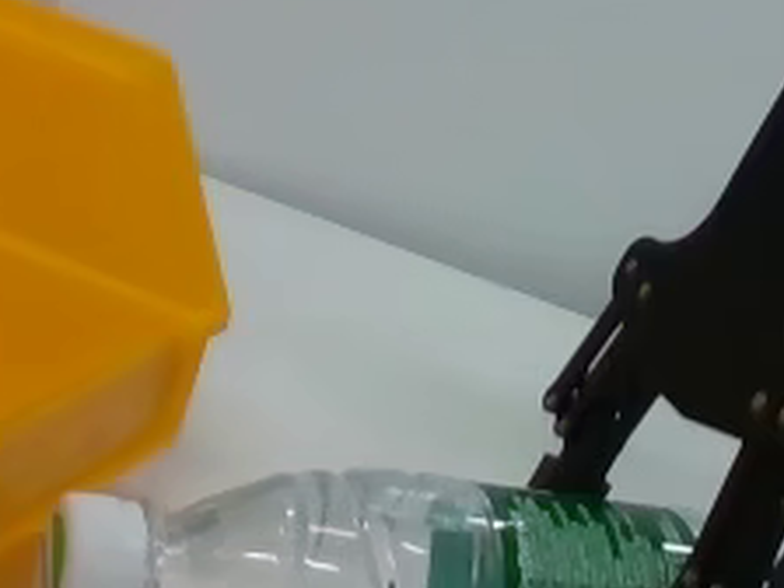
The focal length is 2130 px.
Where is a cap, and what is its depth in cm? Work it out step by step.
Pixel: (99, 579)
Opposite edges: (43, 570), (152, 570)
Size in the image = 152 − 43 = 109 px
Actual size ≈ 2.3 cm
Depth = focal length × actual size / size in the image = 2130 × 2.3 / 109 = 44.9 cm
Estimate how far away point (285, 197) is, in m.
0.916
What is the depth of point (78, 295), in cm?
55.3
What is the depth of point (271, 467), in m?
0.628
